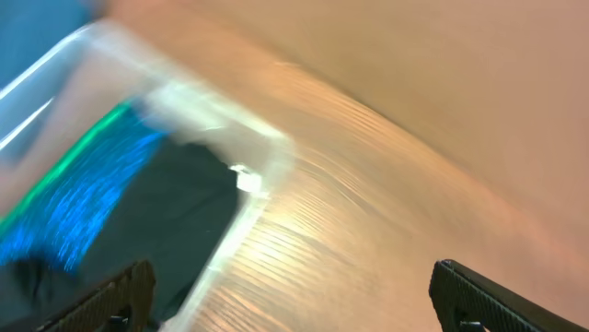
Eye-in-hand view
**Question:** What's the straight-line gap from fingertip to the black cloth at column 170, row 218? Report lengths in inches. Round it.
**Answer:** 11 in

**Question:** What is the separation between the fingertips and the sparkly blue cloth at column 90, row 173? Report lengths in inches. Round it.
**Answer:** 14 in

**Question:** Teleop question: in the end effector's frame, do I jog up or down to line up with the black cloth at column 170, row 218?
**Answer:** down

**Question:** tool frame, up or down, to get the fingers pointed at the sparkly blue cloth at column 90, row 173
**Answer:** down

